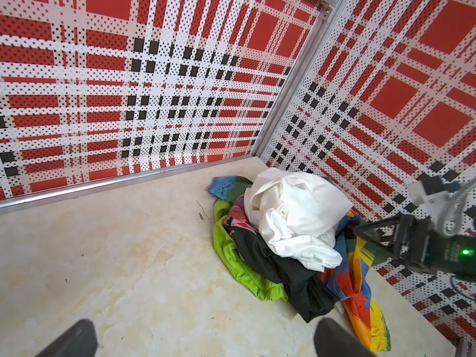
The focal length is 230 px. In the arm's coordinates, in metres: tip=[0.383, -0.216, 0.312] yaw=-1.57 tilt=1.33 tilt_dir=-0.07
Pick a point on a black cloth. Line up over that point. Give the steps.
Black cloth: at (312, 299)
Spot straight below the gripper: below the picture
Gap right in the picture: about 0.291 m
Gap up in the picture: about 0.176 m
Picture right, in the arm's axes = (cos(yaw), sin(yaw)) = (cos(-1.57), sin(-1.57)) = (0.001, -1.000)
Picture up, in the arm's axes = (-sin(yaw), cos(yaw)) = (1.000, 0.001)
Move = gap right * picture right + gap up * picture up = 0.291 * (0.001, -1.000) + 0.176 * (1.000, 0.001) = (0.176, -0.291) m
Goal = tip + move = (0.383, -0.216) + (0.176, -0.291) = (0.559, -0.507) m
Distance to move = sqrt(0.176^2 + (-0.291)^2) = 0.340 m
Lined up before the move (within 0.02 m)? 0.340 >= 0.02, so no
